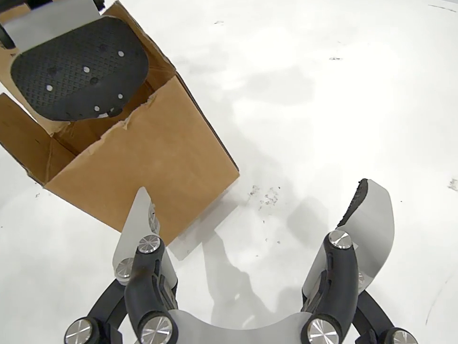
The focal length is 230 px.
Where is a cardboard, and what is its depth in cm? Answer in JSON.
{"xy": [161, 145], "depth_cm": 13.1}
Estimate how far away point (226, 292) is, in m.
0.163
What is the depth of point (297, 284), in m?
0.155
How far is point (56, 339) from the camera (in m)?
0.174
